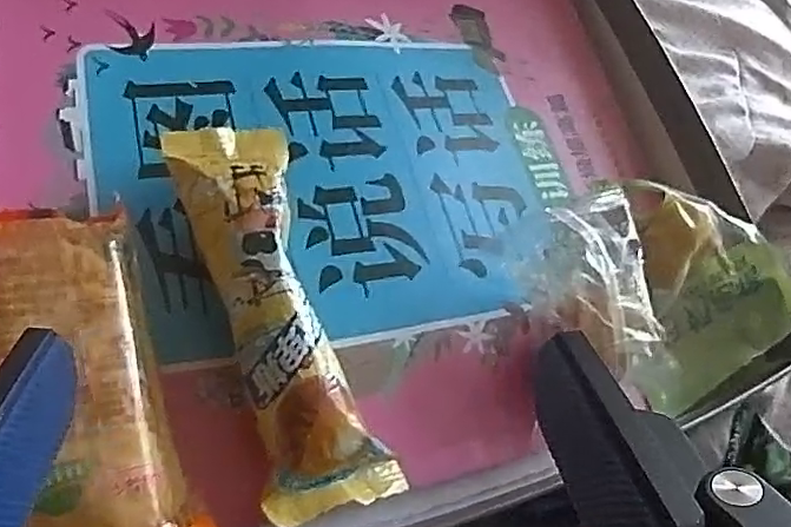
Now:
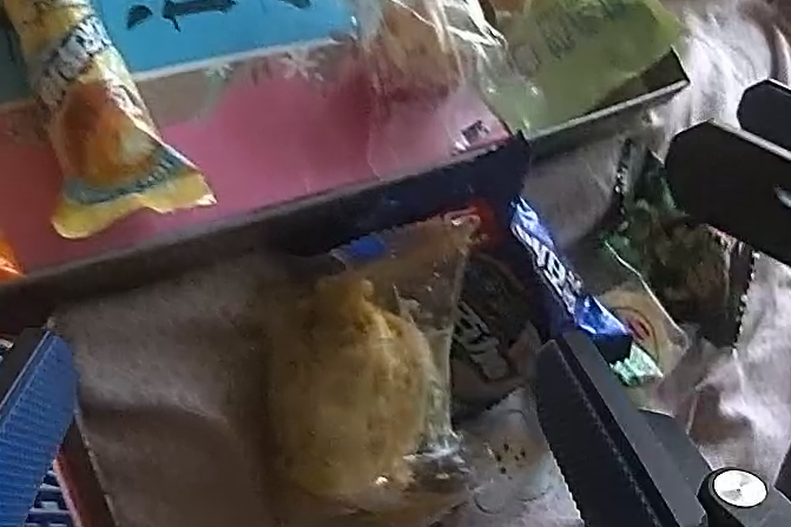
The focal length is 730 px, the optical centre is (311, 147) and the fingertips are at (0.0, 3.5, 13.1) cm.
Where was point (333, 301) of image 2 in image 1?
out of view
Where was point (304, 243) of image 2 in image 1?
out of view
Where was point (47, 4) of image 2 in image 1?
[264, 285]
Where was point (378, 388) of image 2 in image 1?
out of view
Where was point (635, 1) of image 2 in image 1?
[768, 278]
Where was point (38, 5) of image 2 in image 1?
[254, 284]
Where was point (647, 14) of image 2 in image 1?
[776, 290]
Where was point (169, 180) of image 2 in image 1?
[369, 468]
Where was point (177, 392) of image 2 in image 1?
out of view
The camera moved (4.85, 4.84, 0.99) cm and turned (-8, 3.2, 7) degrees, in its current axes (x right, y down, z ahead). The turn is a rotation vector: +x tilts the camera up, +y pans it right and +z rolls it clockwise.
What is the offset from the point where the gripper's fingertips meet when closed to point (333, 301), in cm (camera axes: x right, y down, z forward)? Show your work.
Same point in image 1: out of view, so can't triangulate
Depth: about 15.9 cm
Right of the camera = (x - centre x) * depth / focal length = (333 - 311) * 15.9 / 730 = 0.5 cm
Down from the camera = (y - centre y) * depth / focal length = (301 - 147) * 15.9 / 730 = 3.4 cm
From the fingertips = (right, down, depth) - fingertips = (0.5, 3.4, 15.9) - (0.0, 3.5, 13.1) = (0.5, -0.1, 2.8) cm
Is that point where the fingertips would close? no
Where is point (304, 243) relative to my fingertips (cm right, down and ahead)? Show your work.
Same point in image 1: out of view, so can't triangulate
Depth: about 18.6 cm
Right of the camera = (x - centre x) * depth / focal length = (304 - 311) * 18.6 / 730 = -0.2 cm
Down from the camera = (y - centre y) * depth / focal length = (243 - 147) * 18.6 / 730 = 2.4 cm
From the fingertips = (right, down, depth) - fingertips = (-0.2, 2.4, 18.6) - (0.0, 3.5, 13.1) = (-0.2, -1.1, 5.5) cm
Is that point where the fingertips would close? no
